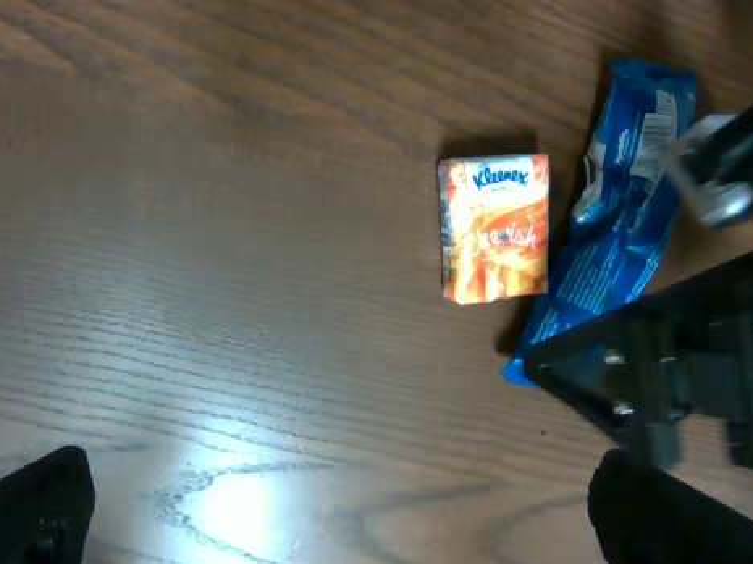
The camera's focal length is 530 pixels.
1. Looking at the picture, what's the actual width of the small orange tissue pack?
5.6 cm
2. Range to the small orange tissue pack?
26.1 cm
